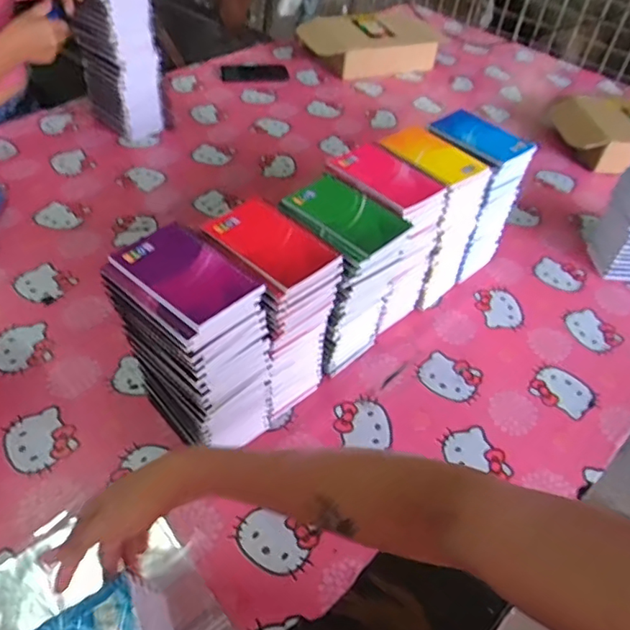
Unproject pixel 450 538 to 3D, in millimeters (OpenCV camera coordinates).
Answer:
(96, 158, 392)

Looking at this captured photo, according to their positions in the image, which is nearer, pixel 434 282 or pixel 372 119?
pixel 434 282

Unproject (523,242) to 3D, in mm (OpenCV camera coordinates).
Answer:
(392, -136, 1046)

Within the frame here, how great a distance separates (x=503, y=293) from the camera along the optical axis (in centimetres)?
92.7

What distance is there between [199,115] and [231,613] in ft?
3.40

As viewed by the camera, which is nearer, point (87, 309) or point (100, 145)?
point (87, 309)

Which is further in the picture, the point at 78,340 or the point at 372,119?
the point at 372,119

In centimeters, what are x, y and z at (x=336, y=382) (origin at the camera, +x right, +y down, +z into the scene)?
(2.9, 9.4, 76.9)

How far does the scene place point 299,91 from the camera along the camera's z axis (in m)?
1.38

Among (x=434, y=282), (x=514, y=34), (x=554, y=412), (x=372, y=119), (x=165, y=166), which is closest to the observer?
(x=554, y=412)

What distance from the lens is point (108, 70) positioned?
1.07m

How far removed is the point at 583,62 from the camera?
1.93 m

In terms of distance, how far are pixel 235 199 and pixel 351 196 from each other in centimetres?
43.0

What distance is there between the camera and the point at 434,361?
80.3 centimetres

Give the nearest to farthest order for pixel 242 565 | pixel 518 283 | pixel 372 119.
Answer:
pixel 242 565 → pixel 518 283 → pixel 372 119

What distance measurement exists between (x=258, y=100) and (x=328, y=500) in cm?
113.1

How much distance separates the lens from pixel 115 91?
43.02 inches

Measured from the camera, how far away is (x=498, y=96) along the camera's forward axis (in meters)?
1.57

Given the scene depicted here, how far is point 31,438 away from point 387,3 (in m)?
2.08

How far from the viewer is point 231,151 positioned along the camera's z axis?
1147mm

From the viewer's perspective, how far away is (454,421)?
2.408 ft

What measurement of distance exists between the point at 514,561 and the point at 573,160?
118.1 cm

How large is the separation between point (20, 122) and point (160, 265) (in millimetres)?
882
